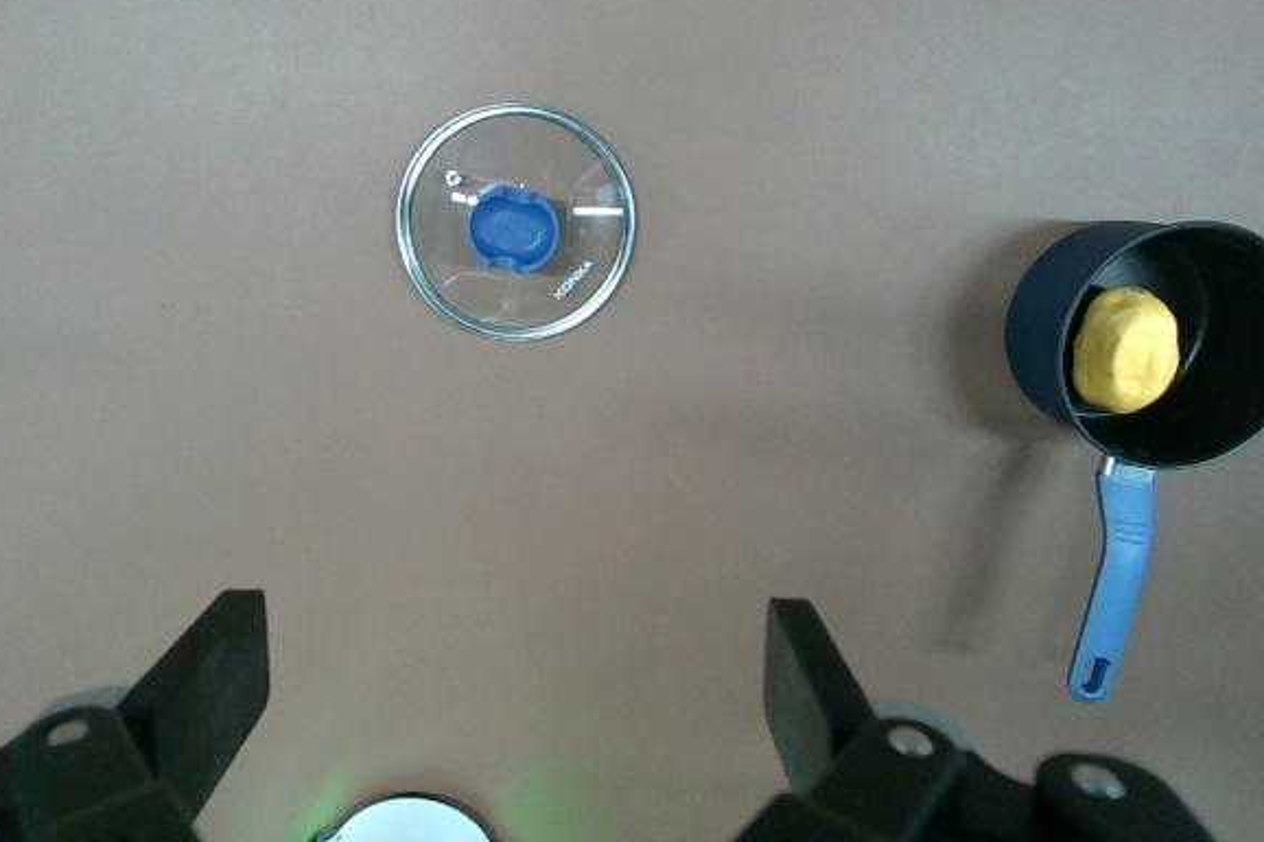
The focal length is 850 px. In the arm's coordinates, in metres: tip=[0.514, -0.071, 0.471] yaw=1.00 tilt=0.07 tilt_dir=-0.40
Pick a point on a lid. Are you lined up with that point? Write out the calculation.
Lid: at (517, 221)
Spot straight below the gripper: (550, 313)
Gap right in the image ~ -0.019 m
Gap up in the image ~ 0.070 m
Image right, in the arm's axes = (cos(yaw), sin(yaw)) = (cos(1.00), sin(1.00)) = (0.540, 0.841)
Image up, in the arm's axes = (-sin(yaw), cos(yaw)) = (-0.841, 0.540)
Move = gap right * image right + gap up * image up = -0.019 * (0.540, 0.841) + 0.070 * (-0.841, 0.540) = (-0.069, 0.022) m
Goal = tip + move = (0.514, -0.071) + (-0.069, 0.022) = (0.445, -0.049) m
Distance to move = sqrt((-0.069)**2 + 0.022**2) = 0.072 m
Lined up (within 0.02 m)? 0.072 >= 0.02, so no
